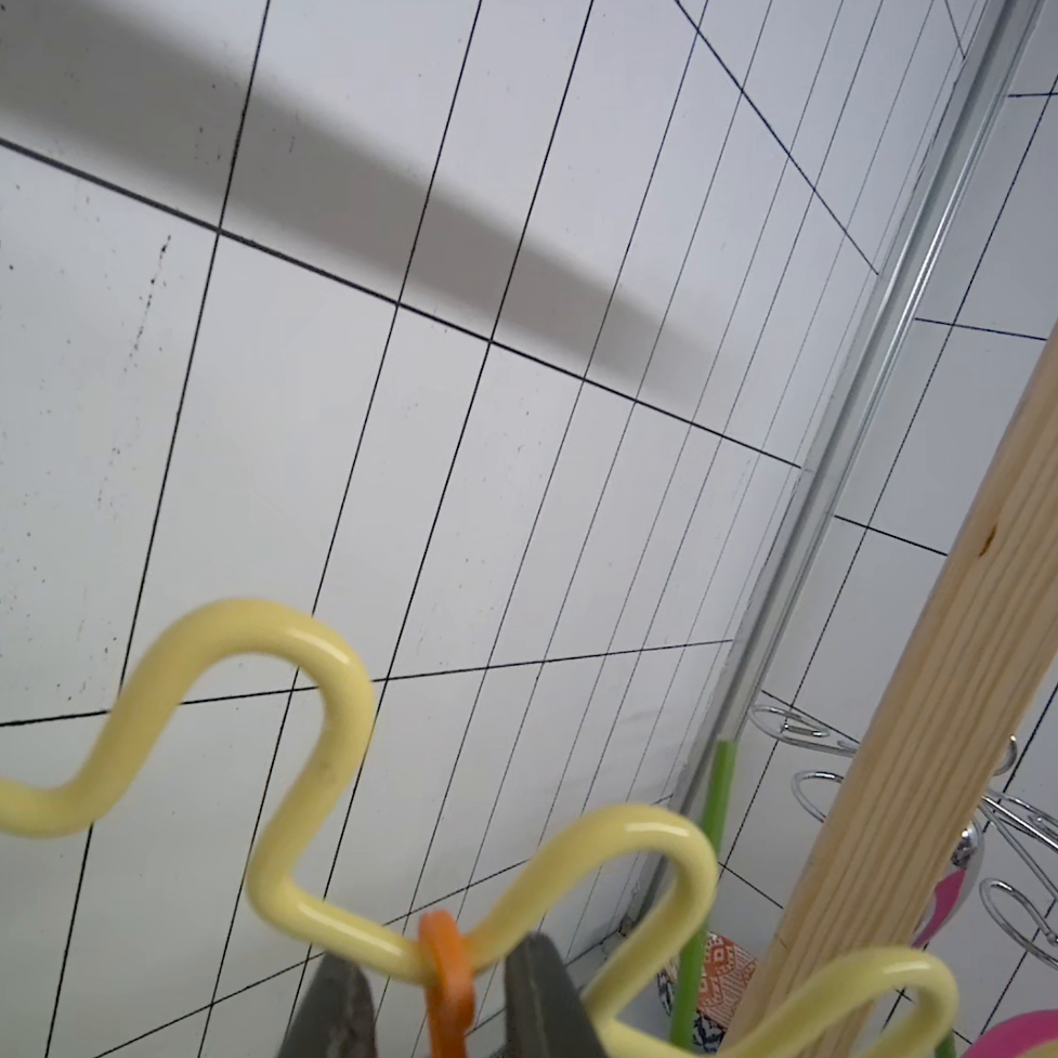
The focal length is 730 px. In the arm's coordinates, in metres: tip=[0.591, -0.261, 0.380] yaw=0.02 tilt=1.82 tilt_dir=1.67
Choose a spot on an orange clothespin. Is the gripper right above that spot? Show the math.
Orange clothespin: pixel (455, 1035)
Where the gripper would land: (424, 965)
Error right in the image ≈ 0.004 m
Error up in the image ≈ -0.010 m
Image right, in the arm's axes = (cos(yaw), sin(yaw)) = (cos(0.02), sin(0.02)) = (1.000, 0.020)
Image up, in the arm's axes = (-sin(yaw), cos(yaw)) = (-0.020, 1.000)
Move = error right · image right + error up · image up = 0.004 · (1.000, 0.020) + (-0.010) · (-0.020, 1.000) = (0.004, -0.010) m
Goal = tip + move = (0.591, -0.261) + (0.004, -0.010) = (0.595, -0.271) m
Length of the move = √(0.004² + (-0.010)²) = 0.011 m
Lined up (within 0.02 m)? 0.011 < 0.02, so yes
